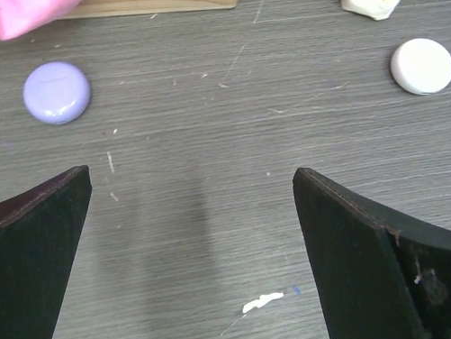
A person stands in front of the camera, facing it. Which of their hands, right or left, is nearer to the white round puck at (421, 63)?
a: right b: left

b

If this photo were printed on clear film and viewed from the front, would the white round puck be on the left or right of the lilac round disc?
a: right b: left

a

Say someone nudges the lilac round disc straight away from the middle of the picture. Would it slide left or right?
a: left b: right

a

